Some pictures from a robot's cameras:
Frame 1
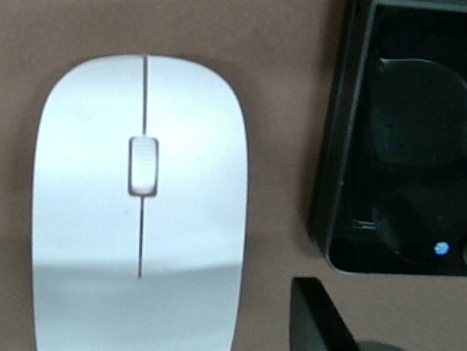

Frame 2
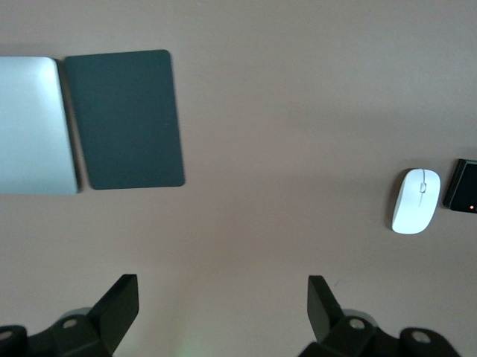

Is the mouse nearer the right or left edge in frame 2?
right
